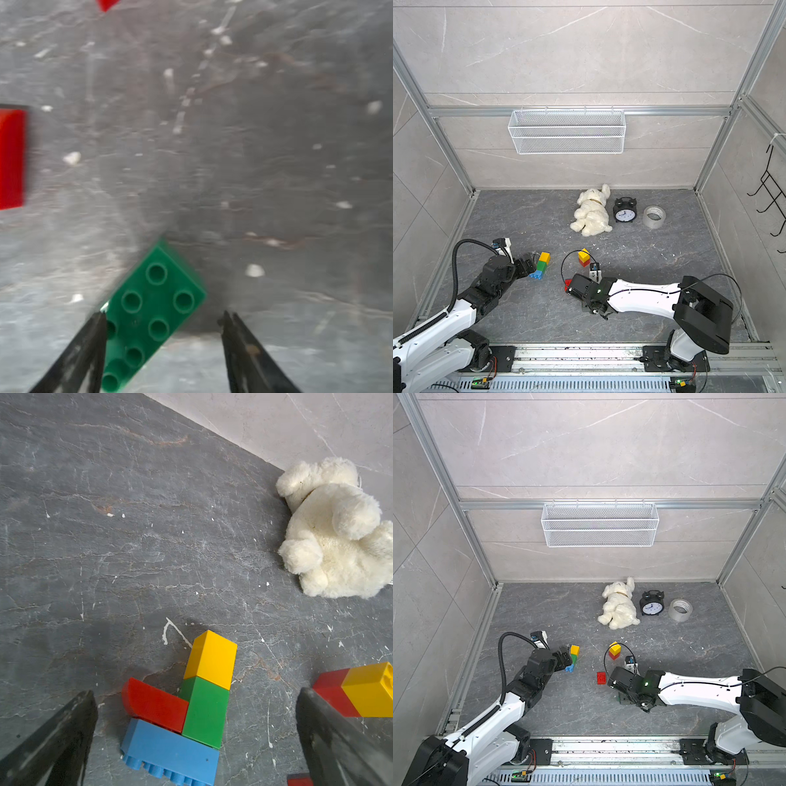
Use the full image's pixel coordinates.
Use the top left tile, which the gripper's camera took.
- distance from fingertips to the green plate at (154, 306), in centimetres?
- 0.9 centimetres
